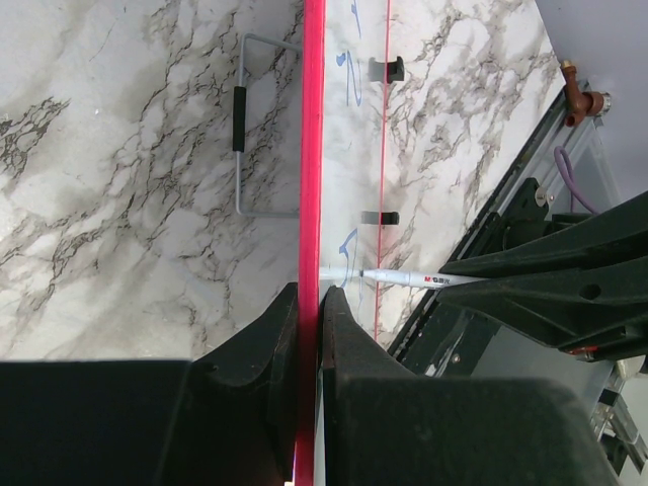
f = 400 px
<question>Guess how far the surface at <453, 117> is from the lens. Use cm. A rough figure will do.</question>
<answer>48 cm</answer>
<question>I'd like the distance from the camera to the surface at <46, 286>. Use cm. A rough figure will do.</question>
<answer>27 cm</answer>
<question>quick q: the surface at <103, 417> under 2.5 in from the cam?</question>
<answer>Yep</answer>
